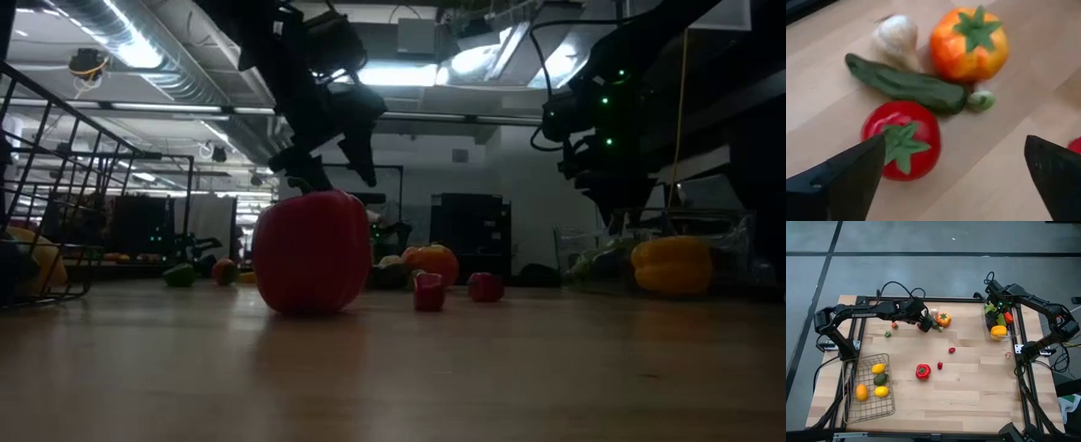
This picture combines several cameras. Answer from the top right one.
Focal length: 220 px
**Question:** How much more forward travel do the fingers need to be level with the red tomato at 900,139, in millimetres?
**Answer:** Roughly 49mm ahead of the tips.

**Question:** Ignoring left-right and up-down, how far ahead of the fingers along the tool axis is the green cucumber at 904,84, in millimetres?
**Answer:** 105mm in the pointing direction.

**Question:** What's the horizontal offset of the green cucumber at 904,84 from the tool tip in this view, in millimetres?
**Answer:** It comes to 34mm to the left.

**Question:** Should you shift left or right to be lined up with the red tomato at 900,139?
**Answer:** Hmm, left.

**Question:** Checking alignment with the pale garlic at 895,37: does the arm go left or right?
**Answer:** Looks like left.

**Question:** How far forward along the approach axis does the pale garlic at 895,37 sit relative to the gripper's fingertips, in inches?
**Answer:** The pale garlic at 895,37: 4.7in.

